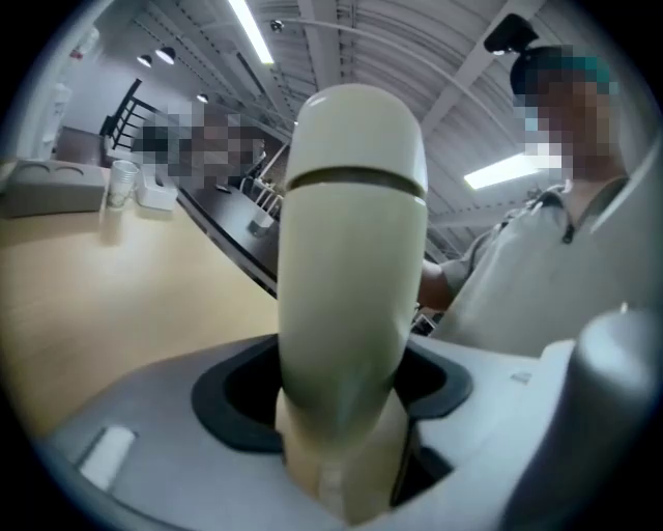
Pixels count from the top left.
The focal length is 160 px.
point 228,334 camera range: 24.7 cm
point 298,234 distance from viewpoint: 6.7 cm
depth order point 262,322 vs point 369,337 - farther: Point 262,322
